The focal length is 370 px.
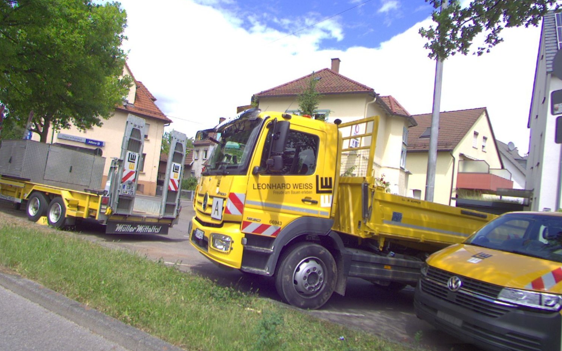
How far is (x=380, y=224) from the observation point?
19.1 feet

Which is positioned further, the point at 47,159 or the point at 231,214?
the point at 47,159

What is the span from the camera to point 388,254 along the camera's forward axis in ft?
20.7

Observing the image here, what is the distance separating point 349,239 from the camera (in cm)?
645

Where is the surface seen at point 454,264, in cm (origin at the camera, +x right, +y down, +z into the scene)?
(209, 104, 460)

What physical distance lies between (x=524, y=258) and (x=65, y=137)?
35167 mm

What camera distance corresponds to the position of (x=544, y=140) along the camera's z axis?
16427mm

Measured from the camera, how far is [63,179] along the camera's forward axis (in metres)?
10.6

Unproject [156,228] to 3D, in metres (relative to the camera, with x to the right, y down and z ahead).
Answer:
(-3.25, 1.34, 9.39)

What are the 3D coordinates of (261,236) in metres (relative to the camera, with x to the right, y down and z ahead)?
(-0.29, 0.84, 5.27)

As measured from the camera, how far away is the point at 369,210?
5.69 meters

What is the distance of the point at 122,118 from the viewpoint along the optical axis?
3492cm

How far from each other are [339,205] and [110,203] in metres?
5.08

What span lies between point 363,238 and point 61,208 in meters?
7.15

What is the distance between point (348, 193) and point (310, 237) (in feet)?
3.17

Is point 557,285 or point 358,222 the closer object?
point 557,285

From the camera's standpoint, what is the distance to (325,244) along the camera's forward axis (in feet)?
18.6

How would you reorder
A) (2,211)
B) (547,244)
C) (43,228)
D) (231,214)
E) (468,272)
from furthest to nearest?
1. (2,211)
2. (43,228)
3. (547,244)
4. (231,214)
5. (468,272)

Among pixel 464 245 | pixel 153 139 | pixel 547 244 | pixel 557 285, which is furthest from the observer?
pixel 153 139

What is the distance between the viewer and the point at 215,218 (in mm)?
5337

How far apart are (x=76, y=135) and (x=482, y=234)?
113ft

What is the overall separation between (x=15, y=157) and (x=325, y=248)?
29.7 ft

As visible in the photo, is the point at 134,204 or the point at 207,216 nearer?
the point at 207,216
